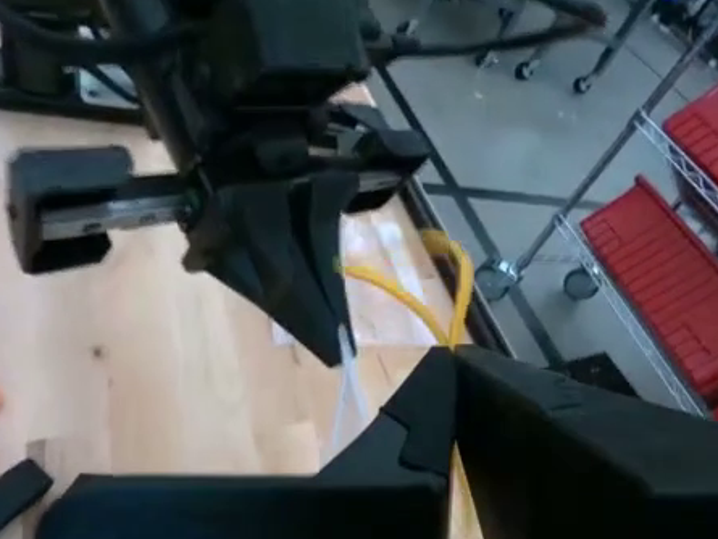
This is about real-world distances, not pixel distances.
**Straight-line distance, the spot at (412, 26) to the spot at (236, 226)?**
about 309.0 cm

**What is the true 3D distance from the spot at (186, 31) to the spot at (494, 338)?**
about 37.7 cm

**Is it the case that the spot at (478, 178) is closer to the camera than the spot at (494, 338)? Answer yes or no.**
no

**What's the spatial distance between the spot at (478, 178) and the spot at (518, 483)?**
about 224.1 cm

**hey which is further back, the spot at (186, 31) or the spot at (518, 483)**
the spot at (186, 31)

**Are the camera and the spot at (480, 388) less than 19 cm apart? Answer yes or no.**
yes

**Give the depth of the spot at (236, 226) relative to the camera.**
about 20.5 cm

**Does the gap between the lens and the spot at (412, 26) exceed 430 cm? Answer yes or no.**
no

